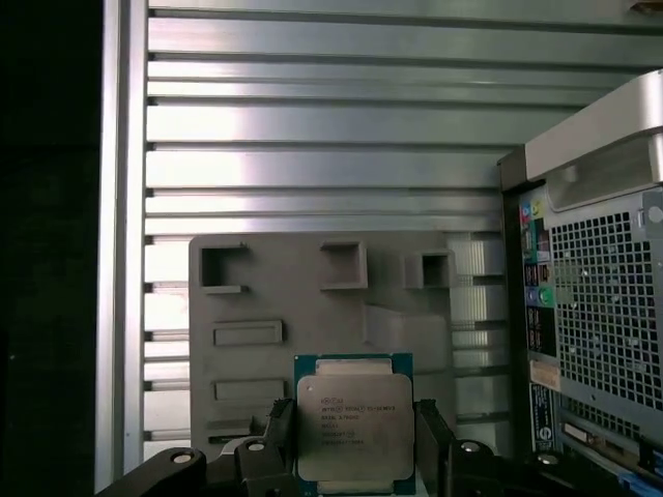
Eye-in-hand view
<question>Quick one: the grey plastic block at (x=312, y=312) or the computer case at (x=601, y=312), which is farther out from the camera? Reply in plain English.</question>
<answer>Probably the grey plastic block.</answer>
<question>What is the depth value of the point at (x=597, y=303)? Round it. Reply in plain English.</question>
<answer>Estimated at 26 cm.</answer>
<question>Camera-to-point at (x=412, y=296) range? Round it. Reply in plain English.</question>
<answer>About 35 cm.</answer>
<question>From the camera, how far is the chip at (x=354, y=419)? Round it. Reply in plain English.</question>
<answer>I'd say 15 cm.</answer>
<question>I'm trying to figure out how much farther back the point at (x=110, y=298) is than the point at (x=337, y=359). Any idea? Round it. Reply in plain English.</question>
<answer>It's 17 cm farther away.</answer>
<question>So how far away from us is the point at (x=414, y=409) in this picture? Round it. Reply in plain English.</question>
<answer>15 cm from the camera.</answer>
<question>distance from the grey plastic block at (x=312, y=312) to the point at (x=412, y=296)? Round it. Reply in plain English.</question>
<answer>About 9 cm.</answer>
<question>quick check: the point at (x=157, y=246) or the point at (x=81, y=301) closer to cam? Reply in plain English.</question>
<answer>The point at (x=157, y=246), I think.</answer>
